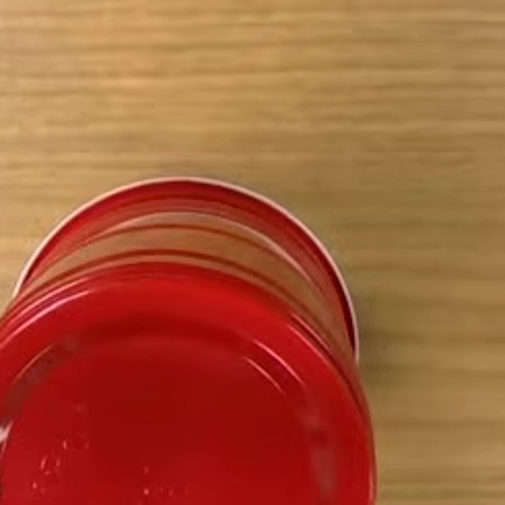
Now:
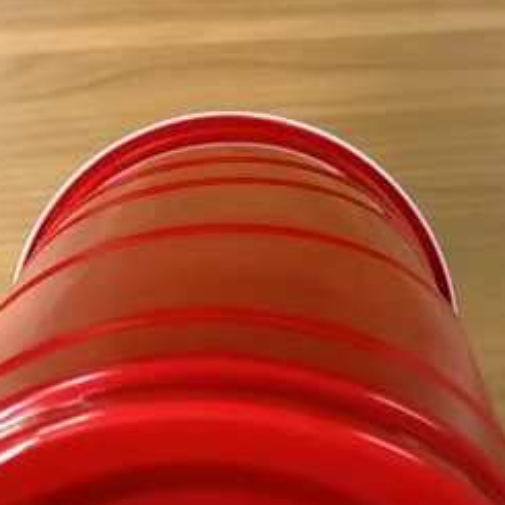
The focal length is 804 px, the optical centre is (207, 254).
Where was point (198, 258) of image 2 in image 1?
moved
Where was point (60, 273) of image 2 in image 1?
moved
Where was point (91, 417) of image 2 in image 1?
moved
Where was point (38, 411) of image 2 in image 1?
moved
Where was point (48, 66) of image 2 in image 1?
out of view
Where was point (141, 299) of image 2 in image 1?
moved
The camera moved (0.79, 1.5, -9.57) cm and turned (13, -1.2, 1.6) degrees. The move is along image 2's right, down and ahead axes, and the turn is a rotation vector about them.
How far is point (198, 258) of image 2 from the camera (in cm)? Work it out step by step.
Same point in image 1: it moved, so can't triangulate
Depth by eye ≈ 7.8 cm
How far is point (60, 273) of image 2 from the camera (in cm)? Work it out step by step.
Same point in image 1: it moved, so can't triangulate
Depth by eye ≈ 8.4 cm
